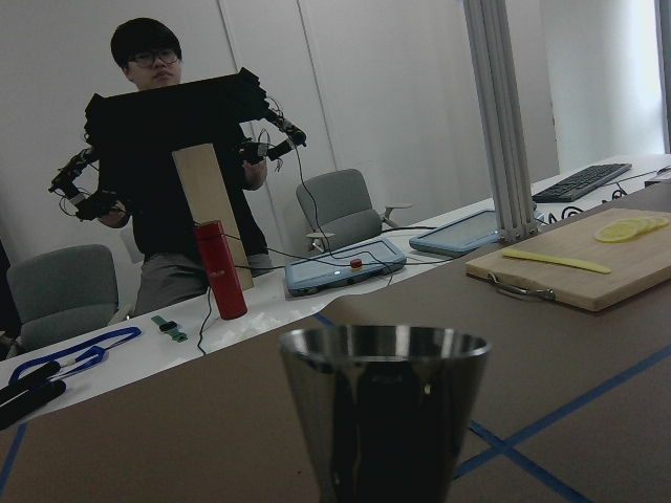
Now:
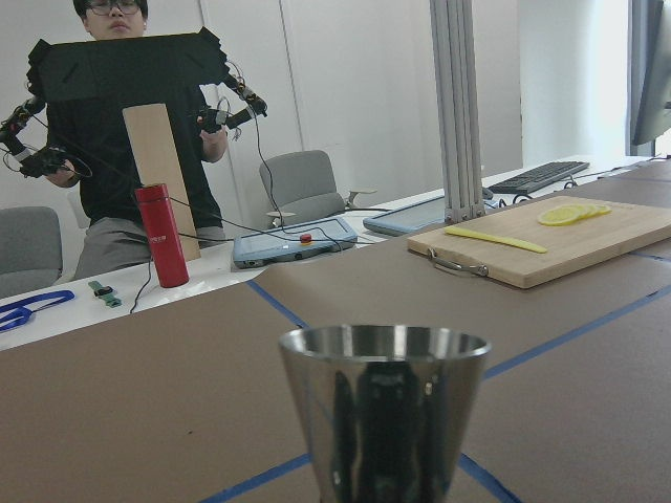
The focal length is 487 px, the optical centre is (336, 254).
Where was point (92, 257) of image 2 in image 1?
[151, 292]
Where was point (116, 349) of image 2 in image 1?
[205, 391]
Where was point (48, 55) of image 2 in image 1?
[103, 107]
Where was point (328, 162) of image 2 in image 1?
[362, 180]
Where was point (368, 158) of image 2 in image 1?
[401, 172]
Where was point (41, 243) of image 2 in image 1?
[97, 280]
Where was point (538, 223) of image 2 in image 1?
[596, 240]
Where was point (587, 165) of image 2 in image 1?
[629, 166]
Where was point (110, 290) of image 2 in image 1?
[174, 325]
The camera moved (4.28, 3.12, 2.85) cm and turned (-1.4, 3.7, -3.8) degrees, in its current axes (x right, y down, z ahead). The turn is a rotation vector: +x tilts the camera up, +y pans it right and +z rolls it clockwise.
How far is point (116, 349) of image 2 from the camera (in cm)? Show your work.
Same point in image 1: (205, 391)
Lens distortion: small
Without the rotation = (205, 391) rotated by (1.4, -3.7, 3.8) degrees = (163, 371)
Disparity in x = 163 − 116 = 47 px
Pixels from centre = 163 − 336 = -173 px
Depth = (focal length × move right − pixels from centre × move ahead) ÷ disparity = (487 × 4.28 − (-173) × 2.85) ÷ 47 = (2084.36 − (-493.05)) ÷ 47 = 2577.41 ÷ 47 = 54.8 cm
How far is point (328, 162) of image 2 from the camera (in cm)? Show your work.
Same point in image 1: (362, 180)
Lens distortion: small
Without the rotation = (362, 180) rotated by (1.4, -3.7, 3.8) degrees = (336, 169)
Disparity in x = 336 − 328 = 8 px, too small to triangulate
Estimated depth ≈ 264.6 cm
